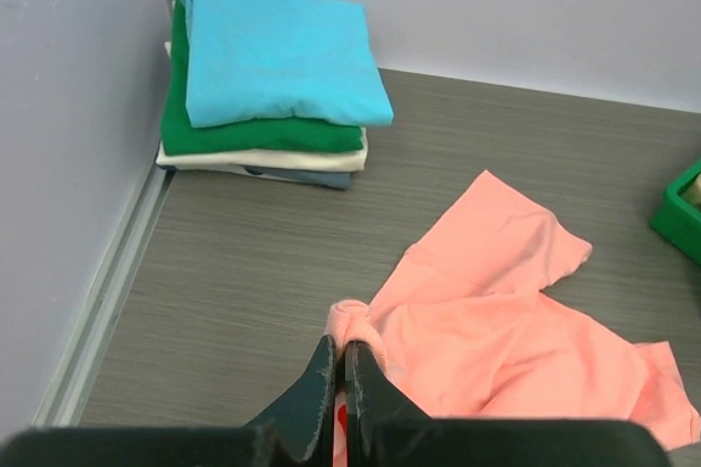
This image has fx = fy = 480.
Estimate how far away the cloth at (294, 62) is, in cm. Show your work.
True span ≈ 20.4 cm
Endpoints: (190, 62), (374, 62)
Apparent span = 374 − 190 = 184 px
Distance = focal length × true span / apparent span = 480 × 20.4 / 184 = 53.2 cm
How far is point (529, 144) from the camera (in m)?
0.65
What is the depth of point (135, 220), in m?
0.58
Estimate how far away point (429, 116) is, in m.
0.67
